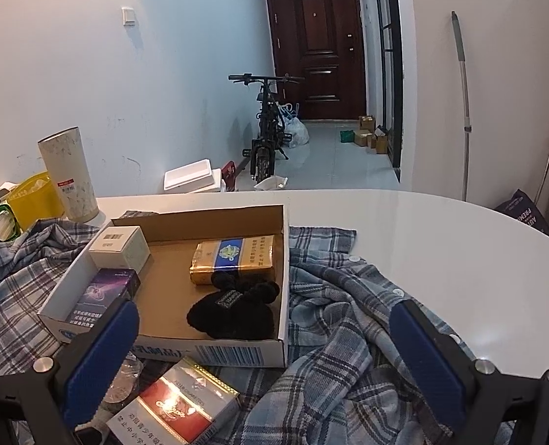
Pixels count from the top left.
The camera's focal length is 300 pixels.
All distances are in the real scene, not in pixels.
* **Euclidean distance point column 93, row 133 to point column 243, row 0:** 246 cm
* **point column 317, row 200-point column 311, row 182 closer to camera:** point column 317, row 200
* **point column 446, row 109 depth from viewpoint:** 117 cm
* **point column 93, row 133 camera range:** 98 cm
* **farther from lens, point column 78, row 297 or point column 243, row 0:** point column 243, row 0
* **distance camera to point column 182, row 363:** 21 cm
